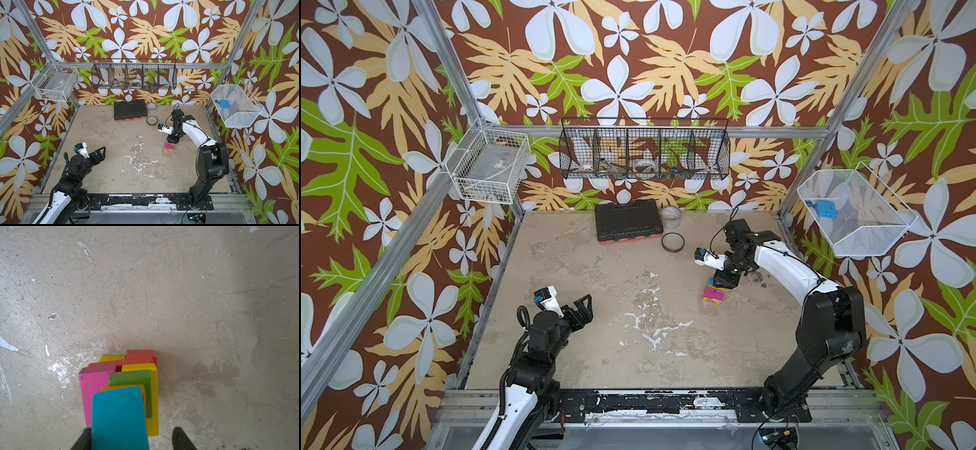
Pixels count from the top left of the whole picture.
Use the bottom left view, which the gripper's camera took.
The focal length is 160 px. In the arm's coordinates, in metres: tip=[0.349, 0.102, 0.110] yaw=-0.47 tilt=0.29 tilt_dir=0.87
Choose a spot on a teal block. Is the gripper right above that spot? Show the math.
Teal block: pixel (118, 432)
Where the gripper would land: (130, 438)
Error right in the image ≈ -0.007 m
Error up in the image ≈ 0.009 m
Image right, in the arm's axes = (cos(yaw), sin(yaw)) = (cos(-0.47), sin(-0.47)) = (0.892, -0.453)
Image up, in the arm's axes = (-sin(yaw), cos(yaw)) = (0.453, 0.892)
Move = error right × image right + error up × image up = -0.007 × (0.892, -0.453) + 0.009 × (0.453, 0.892) = (-0.002, 0.011) m
New position = tip + move = (0.349, 0.102) + (-0.002, 0.011) = (0.347, 0.113) m
Length of the move = √((-0.002)² + 0.011²) = 0.011 m
Lined up (within 0.02 m)? 0.011 < 0.02, so yes
